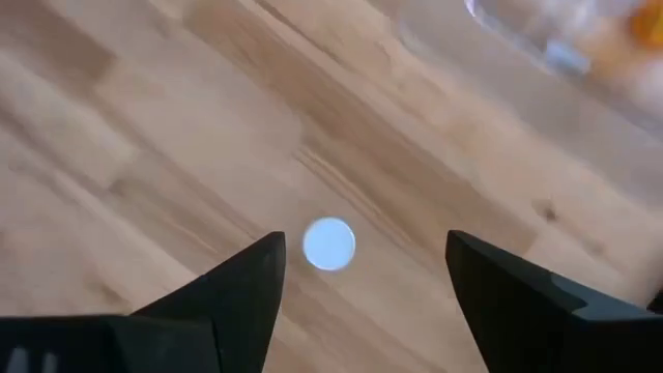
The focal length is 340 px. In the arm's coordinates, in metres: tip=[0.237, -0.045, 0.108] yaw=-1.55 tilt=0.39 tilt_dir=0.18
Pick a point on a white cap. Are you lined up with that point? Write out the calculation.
White cap: at (329, 234)
Where the gripper would land: (365, 217)
Offset right in the picture ≈ -0.023 m
Offset up in the picture ≈ -0.012 m
Picture right, in the arm's axes = (cos(yaw), sin(yaw)) = (cos(-1.55), sin(-1.55)) = (0.021, -1.000)
Picture up, in the arm's axes = (-sin(yaw), cos(yaw)) = (1.000, 0.021)
Move = offset right × picture right + offset up × picture up = -0.023 × (0.021, -1.000) + (-0.012) × (1.000, 0.021) = (-0.012, 0.023) m
Goal = tip + move = (0.237, -0.045) + (-0.012, 0.023) = (0.225, -0.022) m
Distance to move = √((-0.012)² + 0.023²) = 0.026 m
Lined up (within 0.02 m)? 0.026 ≥ 0.02, so no
